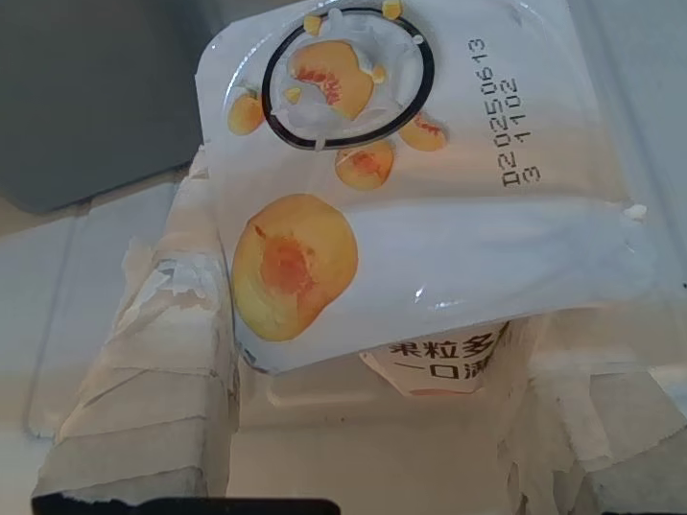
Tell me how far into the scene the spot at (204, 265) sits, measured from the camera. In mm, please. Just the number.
98

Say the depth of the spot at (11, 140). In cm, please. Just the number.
21.7

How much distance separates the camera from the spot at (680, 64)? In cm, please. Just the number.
22.8

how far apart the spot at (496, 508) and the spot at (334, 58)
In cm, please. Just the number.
13.2

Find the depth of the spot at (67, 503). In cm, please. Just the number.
7.1

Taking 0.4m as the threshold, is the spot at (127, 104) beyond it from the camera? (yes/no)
No.

